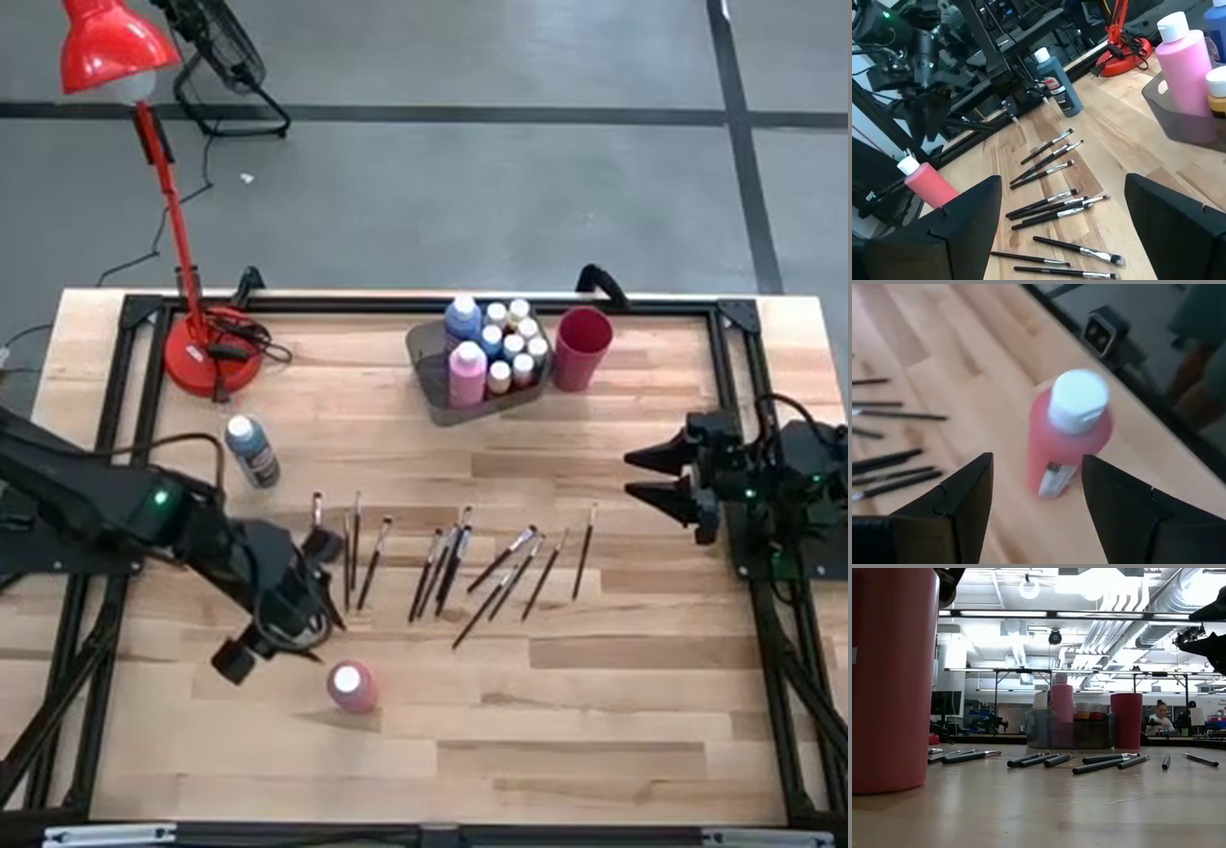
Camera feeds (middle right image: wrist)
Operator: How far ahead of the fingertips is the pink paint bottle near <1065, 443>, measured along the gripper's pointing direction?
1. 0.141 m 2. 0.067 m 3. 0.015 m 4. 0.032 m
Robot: 4. 0.032 m
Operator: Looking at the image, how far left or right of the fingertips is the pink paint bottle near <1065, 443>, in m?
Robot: 0.017 m to the right
